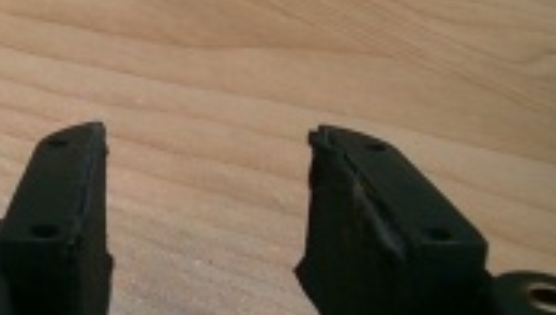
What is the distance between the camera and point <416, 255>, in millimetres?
71
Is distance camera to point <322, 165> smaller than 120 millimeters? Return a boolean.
True
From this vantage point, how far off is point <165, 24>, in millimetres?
163
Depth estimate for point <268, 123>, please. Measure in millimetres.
153
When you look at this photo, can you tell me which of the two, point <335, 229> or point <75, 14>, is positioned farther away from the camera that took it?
point <75, 14>
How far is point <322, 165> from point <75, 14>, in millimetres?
88
